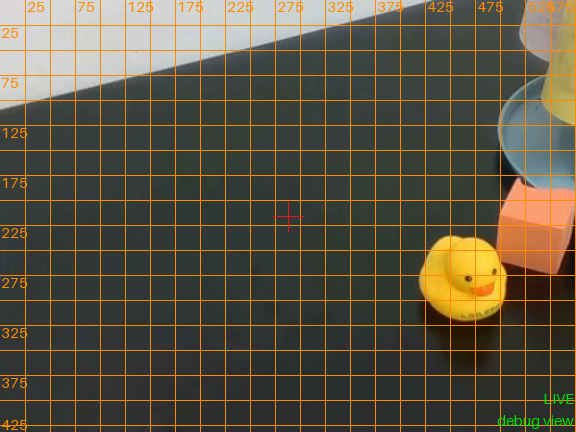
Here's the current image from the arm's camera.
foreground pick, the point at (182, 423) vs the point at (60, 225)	the point at (182, 423)
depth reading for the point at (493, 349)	465 mm
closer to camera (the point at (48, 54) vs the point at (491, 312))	the point at (491, 312)
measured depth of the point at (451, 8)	778 mm
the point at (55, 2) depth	664 mm
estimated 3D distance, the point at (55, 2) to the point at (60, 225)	186 mm
